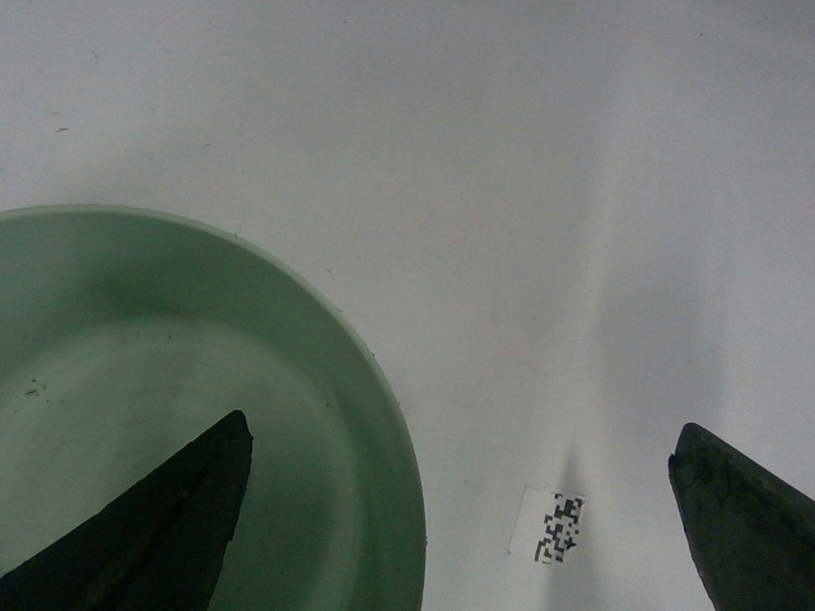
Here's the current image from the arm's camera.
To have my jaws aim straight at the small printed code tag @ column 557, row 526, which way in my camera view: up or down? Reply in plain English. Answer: Shift down.
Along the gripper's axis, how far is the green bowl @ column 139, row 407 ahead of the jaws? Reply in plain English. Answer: It's 21 mm.
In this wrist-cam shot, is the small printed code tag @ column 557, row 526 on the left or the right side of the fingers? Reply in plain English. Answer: Right!
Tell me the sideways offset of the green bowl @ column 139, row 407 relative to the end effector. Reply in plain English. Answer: That's 79 mm left.
